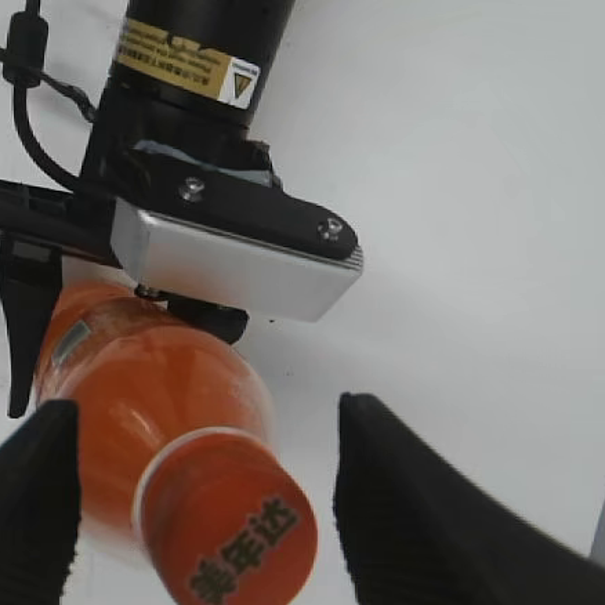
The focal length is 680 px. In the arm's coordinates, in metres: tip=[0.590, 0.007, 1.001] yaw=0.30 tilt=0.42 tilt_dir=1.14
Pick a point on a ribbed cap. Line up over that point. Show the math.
Ribbed cap: at (229, 531)
Going straight down, the gripper lands at: (213, 449)
Gap right in the image ≈ -0.001 m
Gap up in the image ≈ -0.010 m
Image right, in the arm's axes = (cos(yaw), sin(yaw)) = (cos(0.30), sin(0.30)) = (0.955, 0.296)
Image up, in the arm's axes = (-sin(yaw), cos(yaw)) = (-0.296, 0.955)
Move = gap right · image right + gap up · image up = -0.001 · (0.955, 0.296) + (-0.010) · (-0.296, 0.955) = (0.002, -0.010) m
Target = tip + move = (0.590, 0.007) + (0.002, -0.010) = (0.592, -0.003) m
Length of the move = √(0.002² + (-0.010)²) = 0.010 m
Lined up to begin with (within 0.02 m)? 0.010 < 0.02, so yes
